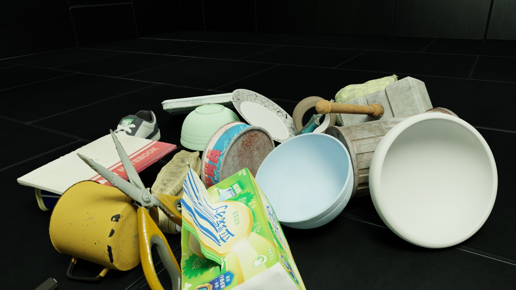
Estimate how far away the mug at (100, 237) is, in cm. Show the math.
Edges: (93, 180), (93, 281)
Actual size ~ 12.8 cm
Apparent size = 281 - 180 = 101 px
Focal length ~ 370 px
Distance = focal length * actual size / apparent size = 370 * 12.8 / 101 = 46.9 cm
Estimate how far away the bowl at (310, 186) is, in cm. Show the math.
Edges: (255, 179), (353, 179)
Actual size ~ 14.5 cm
Apparent size = 353 - 255 = 98 px
Distance = focal length * actual size / apparent size = 370 * 14.5 / 98 = 54.7 cm
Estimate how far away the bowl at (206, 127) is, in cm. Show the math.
Edges: (182, 145), (228, 108)
Actual size ~ 13.6 cm
Apparent size = sqrt((228 - 182)**2 + (145 - 108)**2) = 59 px
Distance = focal length * actual size / apparent size = 370 * 13.6 / 59 = 85.3 cm
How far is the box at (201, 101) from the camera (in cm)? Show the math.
Edges: (162, 108), (232, 100)
Actual size ~ 18.0 cm
Apparent size = sqrt((232 - 162)**2 + (108 - 100)**2) = 70 px
Distance = focal length * actual size / apparent size = 370 * 18.0 / 70 = 95.1 cm
